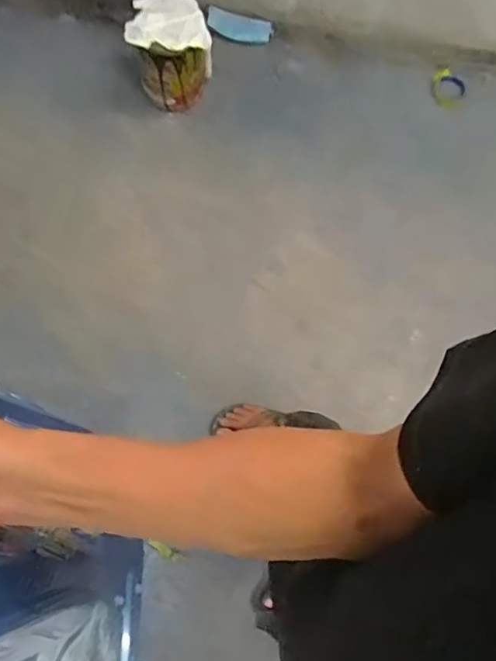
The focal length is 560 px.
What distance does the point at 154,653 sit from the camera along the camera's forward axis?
1202mm

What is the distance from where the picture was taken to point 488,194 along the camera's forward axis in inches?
57.52

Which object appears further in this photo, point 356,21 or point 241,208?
point 241,208

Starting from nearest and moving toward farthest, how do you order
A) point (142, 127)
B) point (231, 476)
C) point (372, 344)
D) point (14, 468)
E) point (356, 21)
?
1. point (14, 468)
2. point (231, 476)
3. point (356, 21)
4. point (372, 344)
5. point (142, 127)

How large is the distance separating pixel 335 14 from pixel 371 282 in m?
0.571

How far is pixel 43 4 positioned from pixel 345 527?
1.626m

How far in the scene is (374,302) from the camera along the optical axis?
55.14 inches

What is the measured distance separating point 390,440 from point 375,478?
26mm

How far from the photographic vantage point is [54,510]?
0.327m

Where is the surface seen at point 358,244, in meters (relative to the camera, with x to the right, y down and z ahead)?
(0.258, -0.192, 1.397)

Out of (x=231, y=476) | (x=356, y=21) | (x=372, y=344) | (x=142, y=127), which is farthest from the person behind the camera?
(x=142, y=127)

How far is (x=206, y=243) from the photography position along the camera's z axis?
1.422 m

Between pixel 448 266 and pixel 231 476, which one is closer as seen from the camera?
pixel 231 476

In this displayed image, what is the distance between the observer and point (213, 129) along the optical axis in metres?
1.505

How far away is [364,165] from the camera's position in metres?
1.463

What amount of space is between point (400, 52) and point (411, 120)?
0.485 ft

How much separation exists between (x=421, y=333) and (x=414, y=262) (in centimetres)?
16.7

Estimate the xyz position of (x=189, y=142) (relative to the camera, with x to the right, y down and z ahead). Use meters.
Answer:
(-0.162, -0.482, 1.547)

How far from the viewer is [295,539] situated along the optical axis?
0.350 m

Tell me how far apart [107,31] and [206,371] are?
88.8cm

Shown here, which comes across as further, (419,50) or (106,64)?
(106,64)

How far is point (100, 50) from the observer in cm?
150.1

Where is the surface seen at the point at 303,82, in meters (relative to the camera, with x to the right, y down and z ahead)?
(0.117, -0.546, 1.361)
